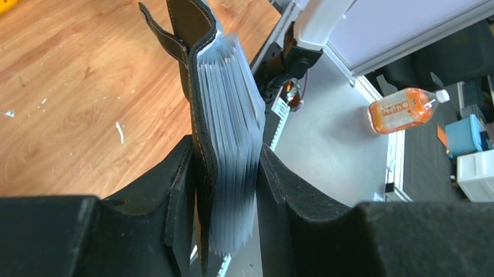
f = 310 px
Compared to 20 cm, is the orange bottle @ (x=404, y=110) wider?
no
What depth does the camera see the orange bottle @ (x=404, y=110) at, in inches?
33.1 in, roughly.
